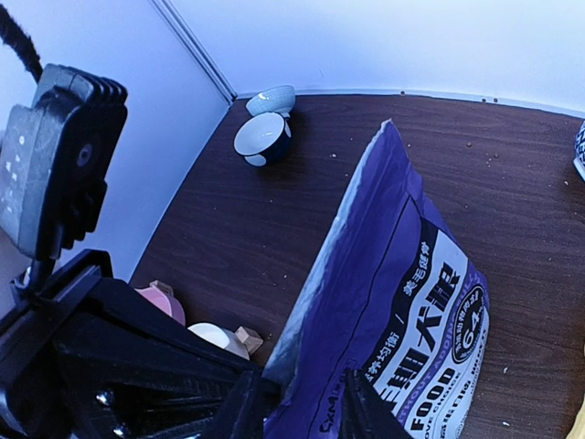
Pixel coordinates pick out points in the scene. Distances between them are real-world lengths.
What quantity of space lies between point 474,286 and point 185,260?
522mm

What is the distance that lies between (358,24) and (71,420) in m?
0.65

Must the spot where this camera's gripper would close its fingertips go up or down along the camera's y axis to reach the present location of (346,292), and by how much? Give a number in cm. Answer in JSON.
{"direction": "up", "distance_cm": 2.1}

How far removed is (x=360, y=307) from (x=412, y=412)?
114 mm

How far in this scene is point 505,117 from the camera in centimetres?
45.6

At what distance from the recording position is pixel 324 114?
2.079ft

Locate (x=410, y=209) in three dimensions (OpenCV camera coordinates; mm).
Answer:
(63, -4, 164)

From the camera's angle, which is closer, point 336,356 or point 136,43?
point 336,356

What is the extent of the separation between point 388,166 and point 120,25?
714mm

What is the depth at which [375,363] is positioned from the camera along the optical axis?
5.80 inches

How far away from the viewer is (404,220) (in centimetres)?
16.0

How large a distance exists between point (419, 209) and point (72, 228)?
167mm

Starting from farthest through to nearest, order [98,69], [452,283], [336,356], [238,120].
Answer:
[238,120]
[98,69]
[452,283]
[336,356]

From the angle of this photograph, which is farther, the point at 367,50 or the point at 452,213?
the point at 367,50

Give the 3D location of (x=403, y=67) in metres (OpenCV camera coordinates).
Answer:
(0.213, -0.301, 0.547)

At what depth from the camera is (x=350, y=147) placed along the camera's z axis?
22.02 inches

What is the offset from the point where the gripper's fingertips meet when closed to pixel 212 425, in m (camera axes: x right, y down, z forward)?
(-0.022, -0.005, -0.032)

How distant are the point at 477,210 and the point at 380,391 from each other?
1.147 ft

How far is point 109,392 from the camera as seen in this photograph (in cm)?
7.9

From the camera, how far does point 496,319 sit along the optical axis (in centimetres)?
32.3

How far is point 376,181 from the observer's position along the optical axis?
14.0 cm

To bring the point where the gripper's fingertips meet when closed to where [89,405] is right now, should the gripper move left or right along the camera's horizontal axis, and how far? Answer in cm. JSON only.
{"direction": "left", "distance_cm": 7.2}

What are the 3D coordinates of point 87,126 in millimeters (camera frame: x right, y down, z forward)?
(-55, -24, 66)

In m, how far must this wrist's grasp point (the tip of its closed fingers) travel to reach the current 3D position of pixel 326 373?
0.04

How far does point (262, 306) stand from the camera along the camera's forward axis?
1.532 feet

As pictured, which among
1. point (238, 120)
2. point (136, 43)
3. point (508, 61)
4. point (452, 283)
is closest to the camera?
point (452, 283)
